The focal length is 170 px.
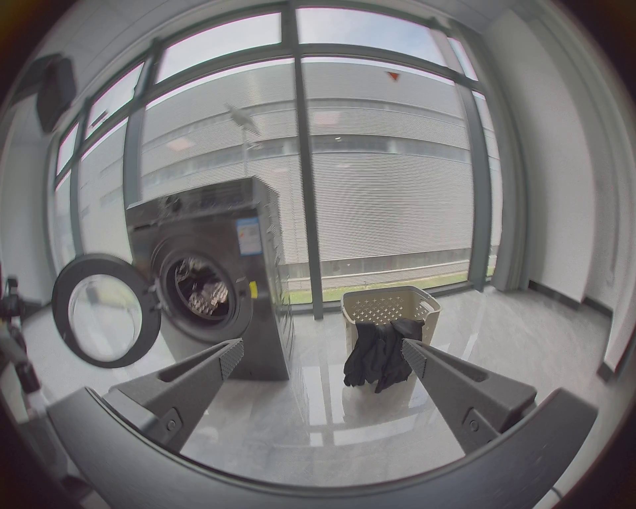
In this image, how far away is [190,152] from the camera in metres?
0.986

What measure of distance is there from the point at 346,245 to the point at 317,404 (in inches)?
37.12

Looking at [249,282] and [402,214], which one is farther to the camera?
[402,214]

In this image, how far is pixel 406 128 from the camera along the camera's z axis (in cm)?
100.7

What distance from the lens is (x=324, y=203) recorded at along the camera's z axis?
3.666 feet

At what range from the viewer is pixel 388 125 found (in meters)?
0.998

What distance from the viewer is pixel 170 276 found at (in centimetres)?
54.7

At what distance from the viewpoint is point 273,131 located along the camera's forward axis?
99.6 centimetres

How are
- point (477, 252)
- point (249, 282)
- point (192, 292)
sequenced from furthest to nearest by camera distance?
1. point (477, 252)
2. point (192, 292)
3. point (249, 282)

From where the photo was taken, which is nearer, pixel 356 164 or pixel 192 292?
pixel 192 292

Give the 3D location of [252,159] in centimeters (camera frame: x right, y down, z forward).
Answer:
(-44.2, -63.9, 103.1)

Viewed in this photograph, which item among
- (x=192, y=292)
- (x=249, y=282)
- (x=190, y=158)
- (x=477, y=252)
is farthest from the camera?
(x=477, y=252)

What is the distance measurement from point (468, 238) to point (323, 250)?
1335 millimetres

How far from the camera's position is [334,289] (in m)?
1.274

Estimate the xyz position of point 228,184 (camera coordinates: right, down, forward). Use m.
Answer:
(-0.269, -0.209, 0.461)

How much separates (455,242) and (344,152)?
3.867ft

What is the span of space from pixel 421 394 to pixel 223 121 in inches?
76.62

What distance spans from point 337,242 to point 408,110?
1169 millimetres

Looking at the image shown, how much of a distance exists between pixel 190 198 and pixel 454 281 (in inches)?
76.13

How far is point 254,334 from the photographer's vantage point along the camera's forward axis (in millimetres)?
580

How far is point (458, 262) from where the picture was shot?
1.297 meters

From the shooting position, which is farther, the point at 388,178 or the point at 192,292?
the point at 388,178

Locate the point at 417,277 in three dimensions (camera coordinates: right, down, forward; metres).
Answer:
(0.814, 0.190, 1.296)
